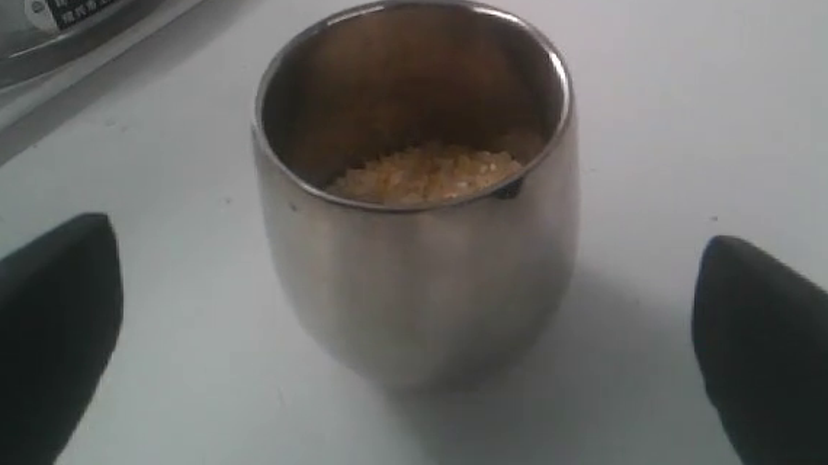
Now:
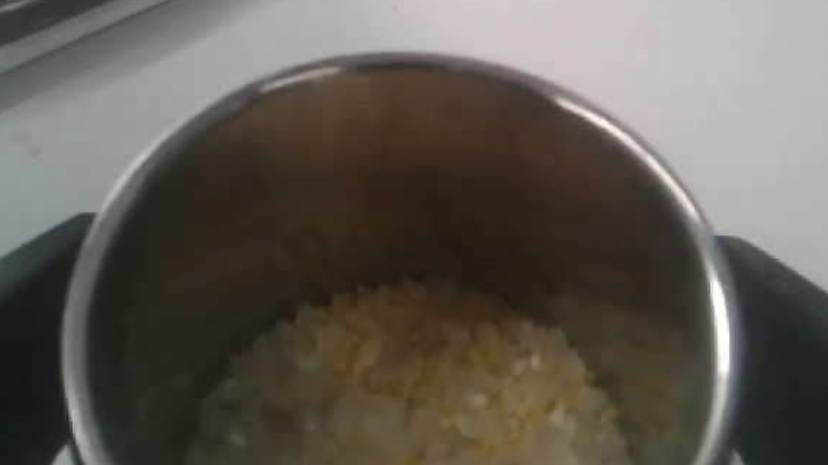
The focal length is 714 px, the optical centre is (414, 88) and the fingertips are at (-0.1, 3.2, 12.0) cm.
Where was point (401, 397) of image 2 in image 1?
[419, 192]
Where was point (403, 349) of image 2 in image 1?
[415, 173]
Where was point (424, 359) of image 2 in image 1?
[428, 176]
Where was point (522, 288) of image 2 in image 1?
[480, 133]
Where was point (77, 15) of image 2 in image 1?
[121, 32]
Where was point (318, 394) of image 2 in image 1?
[377, 202]
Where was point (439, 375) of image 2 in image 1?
[438, 181]
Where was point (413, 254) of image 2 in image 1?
[410, 133]
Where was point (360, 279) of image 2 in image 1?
[381, 152]
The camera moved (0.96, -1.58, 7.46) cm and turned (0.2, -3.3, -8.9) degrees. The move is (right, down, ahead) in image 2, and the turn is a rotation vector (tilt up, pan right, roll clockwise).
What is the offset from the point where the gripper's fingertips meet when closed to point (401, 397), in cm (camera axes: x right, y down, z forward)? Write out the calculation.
Same point in image 1: (419, 192)
Lens distortion: small
With the camera's turn undone = (419, 192) rotated by (-0.2, 3.3, 8.9) degrees = (444, 197)
Disparity in y = 197 - 397 = -200 px
Pixels from centre = 197 - 88 = 109 px
Depth = (focal length * move down - pixels from centre * move ahead) / disparity = (714 * (-1.58) - 109 * 7.46) / (-200) = (-1128.12 - 813.14) / (-200) = -1941.26 / (-200) = 9.7 cm
Right of the camera = (x - centre x) * depth / focal length = (401 - 414) * 9.7 / 714 = -0.2 cm
Down from the camera = (y - centre y) * depth / focal length = (397 - 88) * 9.7 / 714 = 4.2 cm
From the fingertips = (right, down, depth) - fingertips = (-0.2, 4.2, 9.7) - (-0.1, 3.2, 12.0) = (-0.1, 1.0, -2.3) cm
Is that point where the fingertips would close? maybe
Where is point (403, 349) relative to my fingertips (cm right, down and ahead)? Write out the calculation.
Same point in image 1: (415, 173)
Lens distortion: small
With the camera's turn undone = (415, 173) rotated by (-0.2, 3.3, 8.9) degrees = (443, 178)
Disparity in y = 178 - 349 = -171 px
Pixels from centre = 178 - 88 = 90 px
Depth = (focal length * move down - pixels from centre * move ahead) / disparity = (714 * (-1.58) - 90 * 7.46) / (-171) = (-1128.12 - 671.4) / (-171) = -1799.52 / (-171) = 10.5 cm
Right of the camera = (x - centre x) * depth / focal length = (403 - 414) * 10.5 / 714 = -0.2 cm
Down from the camera = (y - centre y) * depth / focal length = (349 - 88) * 10.5 / 714 = 3.8 cm
From the fingertips = (right, down, depth) - fingertips = (-0.2, 3.8, 10.5) - (-0.1, 3.2, 12.0) = (-0.1, 0.6, -1.5) cm
Is that point where the fingertips would close? yes
